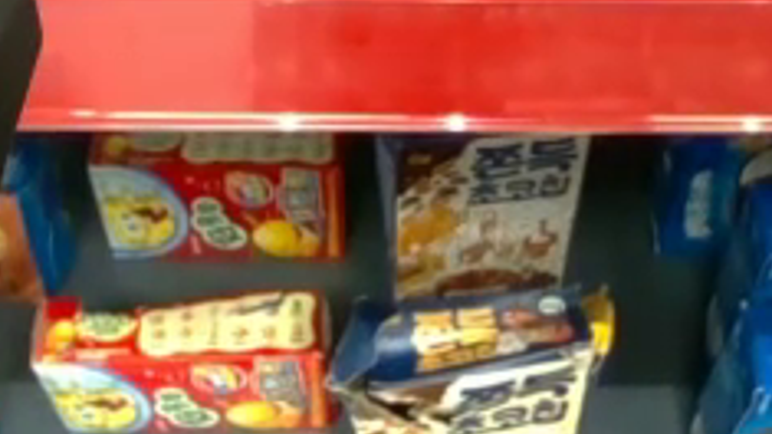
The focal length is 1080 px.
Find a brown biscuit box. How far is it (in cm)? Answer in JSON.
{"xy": [461, 373], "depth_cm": 44.8}
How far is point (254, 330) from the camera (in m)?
0.527
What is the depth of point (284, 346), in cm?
52.3
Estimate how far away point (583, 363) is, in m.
0.462
